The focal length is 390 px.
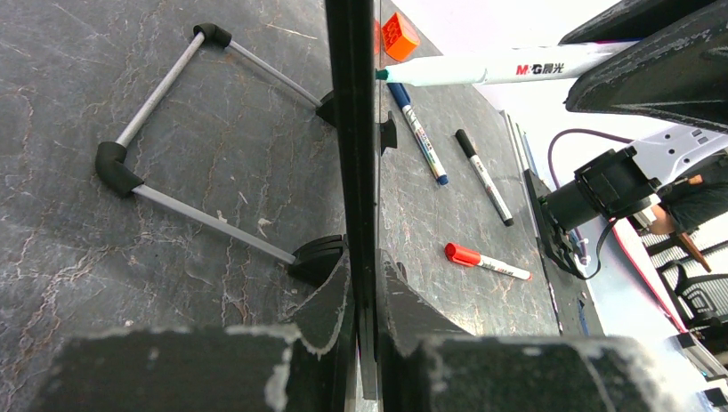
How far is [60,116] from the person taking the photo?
0.170 meters

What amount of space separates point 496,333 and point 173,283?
0.254 metres

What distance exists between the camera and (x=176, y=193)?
0.188 metres

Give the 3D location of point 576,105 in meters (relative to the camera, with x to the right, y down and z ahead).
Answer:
(0.068, -0.032, 0.122)

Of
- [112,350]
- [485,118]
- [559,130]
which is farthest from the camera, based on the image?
[559,130]

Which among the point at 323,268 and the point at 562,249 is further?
the point at 562,249

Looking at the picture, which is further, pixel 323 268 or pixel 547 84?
pixel 547 84

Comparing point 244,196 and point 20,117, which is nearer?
point 20,117

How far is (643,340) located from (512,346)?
0.741 m

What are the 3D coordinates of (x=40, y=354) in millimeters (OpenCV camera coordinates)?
(-104, 48, 124)

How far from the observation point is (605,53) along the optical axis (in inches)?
4.58

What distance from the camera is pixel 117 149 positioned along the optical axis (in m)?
0.176

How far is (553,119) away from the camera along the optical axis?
2.677 feet

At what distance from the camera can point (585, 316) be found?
471 millimetres

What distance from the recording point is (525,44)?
70.3cm

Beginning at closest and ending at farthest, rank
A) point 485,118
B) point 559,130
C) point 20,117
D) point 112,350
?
point 112,350, point 20,117, point 485,118, point 559,130

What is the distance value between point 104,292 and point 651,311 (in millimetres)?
924

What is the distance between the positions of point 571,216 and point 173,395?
1.975ft

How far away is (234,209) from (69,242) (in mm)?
74

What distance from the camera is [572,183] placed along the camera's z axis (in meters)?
0.549

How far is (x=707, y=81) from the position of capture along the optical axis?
0.118m

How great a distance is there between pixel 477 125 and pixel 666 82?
19.96 inches

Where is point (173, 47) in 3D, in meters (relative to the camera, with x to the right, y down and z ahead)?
(-0.117, -0.097, 0.239)
